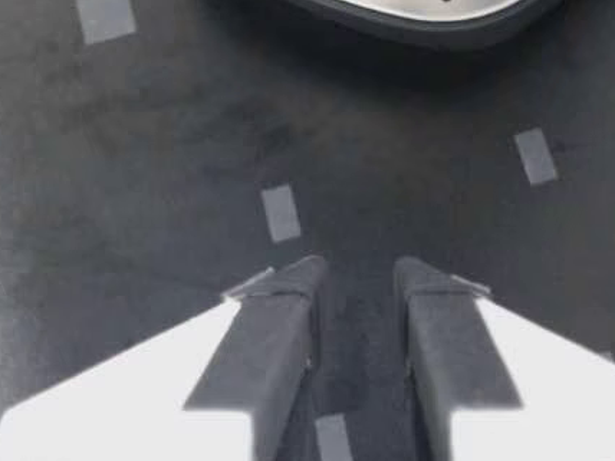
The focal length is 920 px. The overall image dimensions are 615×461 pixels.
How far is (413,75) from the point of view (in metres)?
0.326

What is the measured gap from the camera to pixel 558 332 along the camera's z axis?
29.5 cm

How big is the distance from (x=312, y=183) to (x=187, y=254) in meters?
0.049

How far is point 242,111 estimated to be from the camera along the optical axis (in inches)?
12.88

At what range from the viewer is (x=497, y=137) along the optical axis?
1.038 ft

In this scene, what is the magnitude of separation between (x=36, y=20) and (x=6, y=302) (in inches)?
4.14

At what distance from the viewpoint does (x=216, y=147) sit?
324mm

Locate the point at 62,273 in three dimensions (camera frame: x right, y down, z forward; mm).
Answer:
(-83, 15, 316)

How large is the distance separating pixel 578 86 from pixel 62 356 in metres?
0.199

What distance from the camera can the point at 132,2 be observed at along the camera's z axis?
1.125 feet

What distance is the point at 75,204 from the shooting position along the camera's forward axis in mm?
322

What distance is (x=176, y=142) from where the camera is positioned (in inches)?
12.82

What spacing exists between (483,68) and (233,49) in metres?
0.089

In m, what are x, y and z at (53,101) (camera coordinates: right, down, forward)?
(-0.090, -0.046, 0.334)

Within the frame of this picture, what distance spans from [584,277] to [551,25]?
93 mm

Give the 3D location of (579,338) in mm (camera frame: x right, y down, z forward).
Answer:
(89, 35, 294)

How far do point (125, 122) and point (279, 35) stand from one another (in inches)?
2.48

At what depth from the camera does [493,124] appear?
1.042 feet
